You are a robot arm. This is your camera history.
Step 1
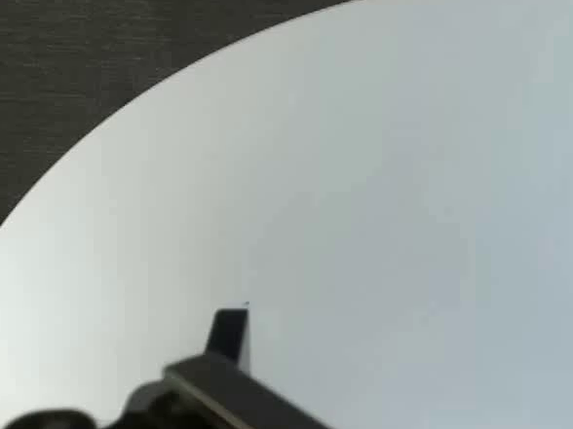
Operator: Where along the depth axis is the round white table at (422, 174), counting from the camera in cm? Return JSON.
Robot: {"estimate_cm": 41.6}
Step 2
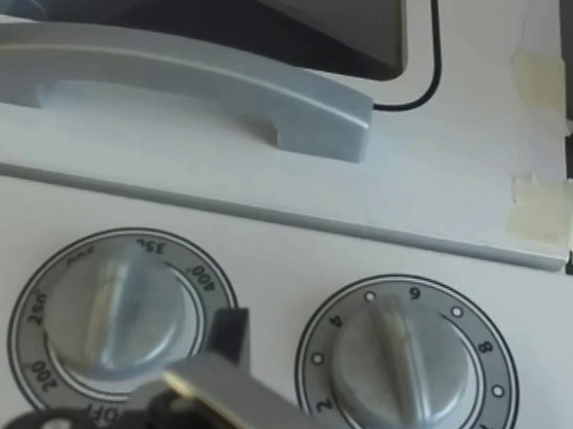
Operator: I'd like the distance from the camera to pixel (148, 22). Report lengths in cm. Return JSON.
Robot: {"estimate_cm": 31.3}
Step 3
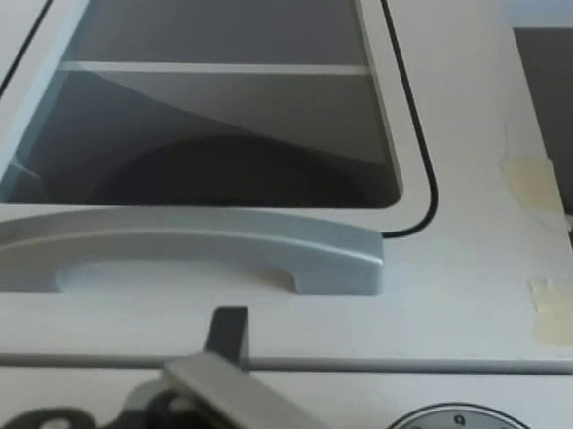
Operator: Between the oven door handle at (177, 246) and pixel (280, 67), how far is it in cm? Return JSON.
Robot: {"estimate_cm": 13.3}
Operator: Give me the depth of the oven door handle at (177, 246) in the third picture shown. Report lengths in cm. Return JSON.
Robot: {"estimate_cm": 20.5}
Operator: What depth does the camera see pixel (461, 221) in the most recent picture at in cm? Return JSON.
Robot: {"estimate_cm": 23.9}
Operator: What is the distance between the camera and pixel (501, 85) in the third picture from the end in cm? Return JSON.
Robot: {"estimate_cm": 39.2}
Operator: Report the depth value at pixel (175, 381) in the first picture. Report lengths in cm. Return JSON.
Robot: {"estimate_cm": 11.6}
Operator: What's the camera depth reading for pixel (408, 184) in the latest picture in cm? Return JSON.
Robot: {"estimate_cm": 25.0}
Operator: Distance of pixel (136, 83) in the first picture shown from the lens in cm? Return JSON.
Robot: {"estimate_cm": 125.4}
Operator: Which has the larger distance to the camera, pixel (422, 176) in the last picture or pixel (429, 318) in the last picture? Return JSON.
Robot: {"estimate": "pixel (422, 176) in the last picture"}
